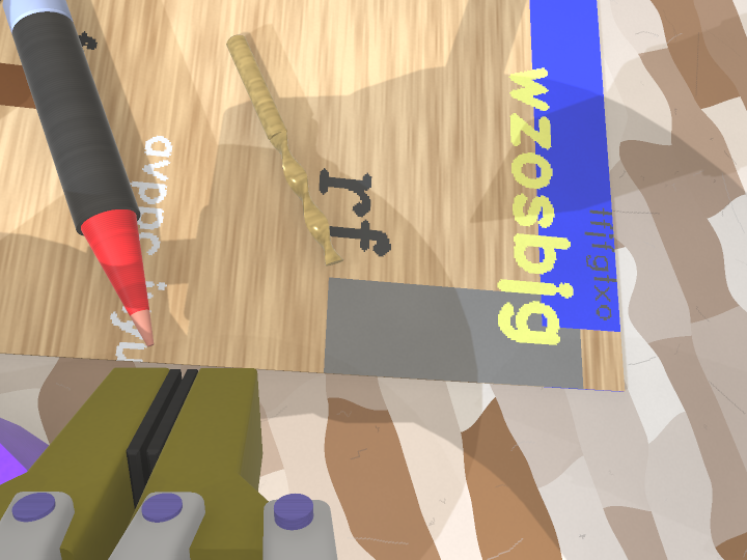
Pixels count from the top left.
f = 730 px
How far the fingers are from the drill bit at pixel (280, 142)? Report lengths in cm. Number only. 9.4
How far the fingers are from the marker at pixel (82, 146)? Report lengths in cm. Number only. 8.4
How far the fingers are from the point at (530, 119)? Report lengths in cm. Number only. 14.0
